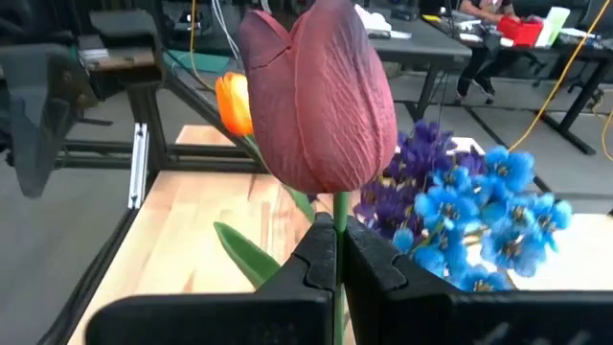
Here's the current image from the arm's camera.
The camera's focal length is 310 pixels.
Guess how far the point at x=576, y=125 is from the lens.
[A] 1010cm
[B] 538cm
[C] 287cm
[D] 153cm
C

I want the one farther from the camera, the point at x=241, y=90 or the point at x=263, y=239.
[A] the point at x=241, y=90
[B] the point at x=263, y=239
B

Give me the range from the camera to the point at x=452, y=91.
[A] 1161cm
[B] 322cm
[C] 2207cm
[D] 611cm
B

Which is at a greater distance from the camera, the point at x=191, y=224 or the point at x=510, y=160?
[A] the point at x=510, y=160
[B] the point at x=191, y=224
B

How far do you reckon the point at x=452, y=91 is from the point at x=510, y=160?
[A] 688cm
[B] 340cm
B

